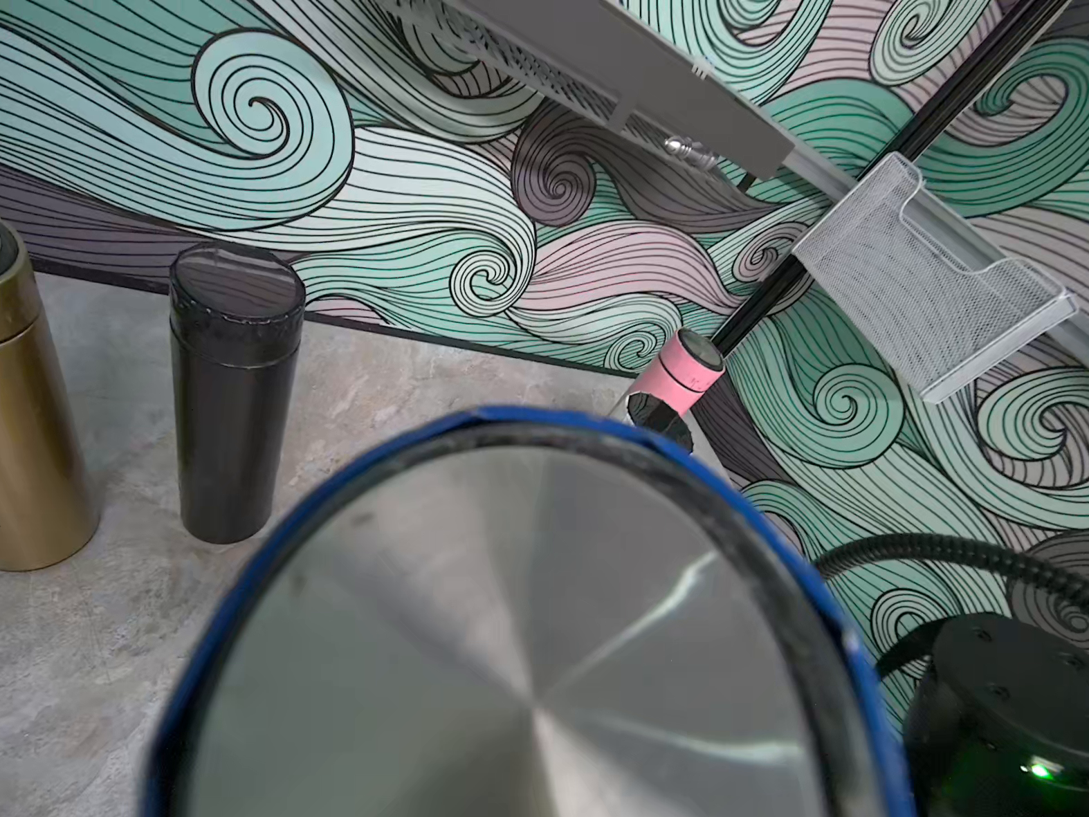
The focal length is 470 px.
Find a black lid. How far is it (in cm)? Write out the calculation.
Location: (239, 292)
Opposite edges: (230, 364), (241, 246)
Size in pixels = sqrt((241 - 230)^2 + (364 - 246)^2) = 119 px
Physical size: about 6.4 cm
Depth = focal length * physical size / size in pixels = 470 * 6.4 / 119 = 25.3 cm
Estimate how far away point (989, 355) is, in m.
0.54
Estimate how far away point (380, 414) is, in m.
0.53
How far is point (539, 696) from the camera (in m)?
0.09
